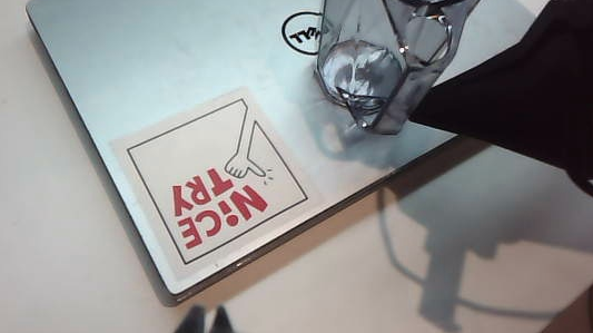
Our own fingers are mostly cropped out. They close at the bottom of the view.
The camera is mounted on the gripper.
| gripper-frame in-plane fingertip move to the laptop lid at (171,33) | left 5 cm, then down 3 cm |
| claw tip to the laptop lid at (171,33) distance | 27 cm |
